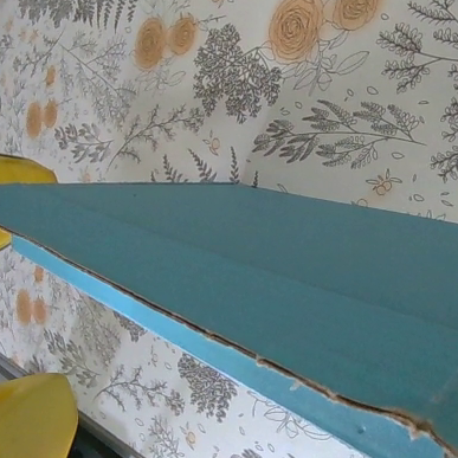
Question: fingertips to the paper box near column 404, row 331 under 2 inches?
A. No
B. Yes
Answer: B.

